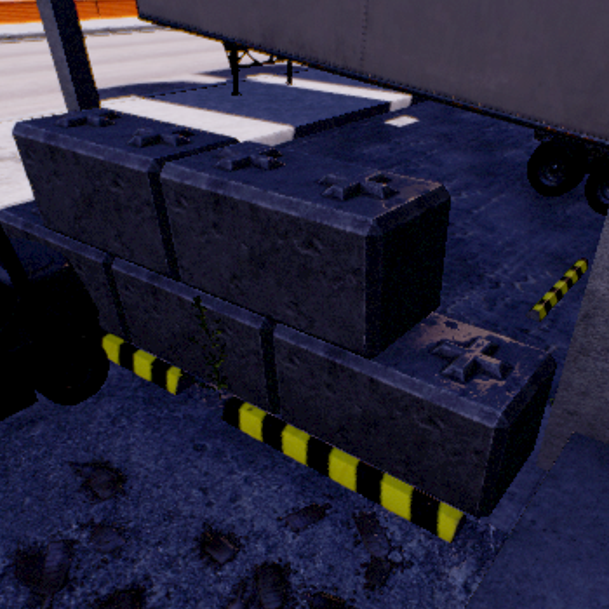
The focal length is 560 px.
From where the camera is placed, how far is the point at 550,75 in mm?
10850

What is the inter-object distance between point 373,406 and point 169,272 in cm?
213

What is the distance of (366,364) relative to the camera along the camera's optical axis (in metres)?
3.88

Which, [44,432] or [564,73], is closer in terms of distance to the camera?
[44,432]

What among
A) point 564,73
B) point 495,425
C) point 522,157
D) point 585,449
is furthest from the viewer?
point 522,157

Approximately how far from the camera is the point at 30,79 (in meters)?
20.4

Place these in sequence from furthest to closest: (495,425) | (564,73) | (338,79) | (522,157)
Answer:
(338,79), (522,157), (564,73), (495,425)

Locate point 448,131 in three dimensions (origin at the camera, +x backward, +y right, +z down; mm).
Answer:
(-15676, 3983, -4550)

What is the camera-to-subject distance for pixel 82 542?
12.2 ft

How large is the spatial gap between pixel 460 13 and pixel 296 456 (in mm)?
10505

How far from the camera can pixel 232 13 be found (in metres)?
15.5

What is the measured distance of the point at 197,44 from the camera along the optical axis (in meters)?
29.0

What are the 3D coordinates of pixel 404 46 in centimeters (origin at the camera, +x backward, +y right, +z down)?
(-1267, 222, -532)

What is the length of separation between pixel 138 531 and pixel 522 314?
5.99m

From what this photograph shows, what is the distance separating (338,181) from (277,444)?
6.62ft

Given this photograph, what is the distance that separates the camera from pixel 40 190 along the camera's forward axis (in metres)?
5.80

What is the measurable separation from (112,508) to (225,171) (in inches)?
99.5

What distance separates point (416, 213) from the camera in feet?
12.0

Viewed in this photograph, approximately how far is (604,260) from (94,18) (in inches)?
1514

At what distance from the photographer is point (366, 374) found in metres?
3.86

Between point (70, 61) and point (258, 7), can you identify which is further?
point (258, 7)

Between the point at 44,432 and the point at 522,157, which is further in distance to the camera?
the point at 522,157

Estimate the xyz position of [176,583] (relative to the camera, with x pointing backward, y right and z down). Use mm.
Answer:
(-3357, -791, 1750)
